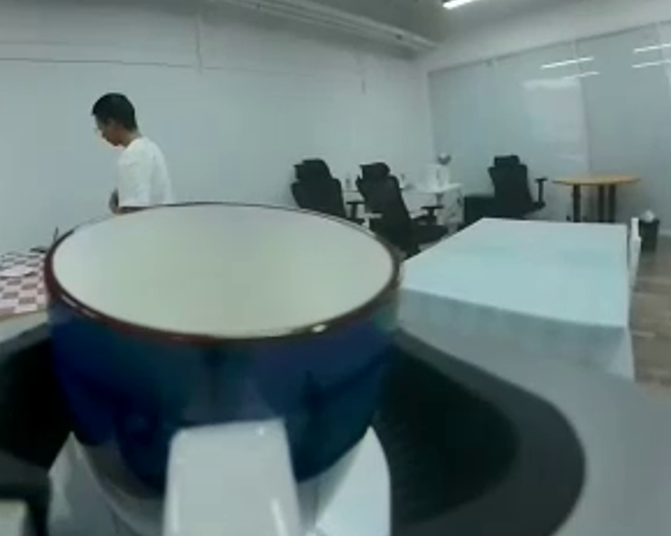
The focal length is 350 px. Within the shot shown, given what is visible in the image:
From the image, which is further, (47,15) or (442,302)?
(47,15)

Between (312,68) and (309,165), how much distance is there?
4.889ft

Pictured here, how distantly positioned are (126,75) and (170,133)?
2.271ft

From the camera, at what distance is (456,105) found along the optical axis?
17.327 ft

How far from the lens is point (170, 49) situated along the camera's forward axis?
2577 millimetres

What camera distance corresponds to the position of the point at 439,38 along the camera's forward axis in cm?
499.7

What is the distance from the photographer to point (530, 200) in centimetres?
481.3

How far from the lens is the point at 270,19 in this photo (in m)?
3.28

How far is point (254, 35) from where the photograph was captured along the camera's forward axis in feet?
10.42

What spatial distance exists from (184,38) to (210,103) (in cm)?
71.6

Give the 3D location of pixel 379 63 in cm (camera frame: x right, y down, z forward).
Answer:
(80.8, -292.6, 474.5)

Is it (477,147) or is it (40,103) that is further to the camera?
(477,147)

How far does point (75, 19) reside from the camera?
1.88 m

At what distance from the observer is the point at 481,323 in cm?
114.4

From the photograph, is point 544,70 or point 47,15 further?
point 544,70

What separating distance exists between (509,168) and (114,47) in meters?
5.07

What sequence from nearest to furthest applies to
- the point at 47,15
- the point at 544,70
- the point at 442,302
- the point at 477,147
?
the point at 442,302
the point at 47,15
the point at 544,70
the point at 477,147

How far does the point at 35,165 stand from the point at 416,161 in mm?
5263

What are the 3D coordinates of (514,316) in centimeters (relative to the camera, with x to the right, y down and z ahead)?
(51.9, 15.8, 107.5)

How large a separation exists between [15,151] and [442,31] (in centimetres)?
605.7

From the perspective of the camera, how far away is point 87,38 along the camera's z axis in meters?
2.01

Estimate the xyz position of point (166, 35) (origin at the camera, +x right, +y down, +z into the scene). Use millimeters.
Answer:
(-1505, -2125, 2500)

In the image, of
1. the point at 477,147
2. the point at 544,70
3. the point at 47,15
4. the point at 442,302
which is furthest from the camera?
the point at 477,147
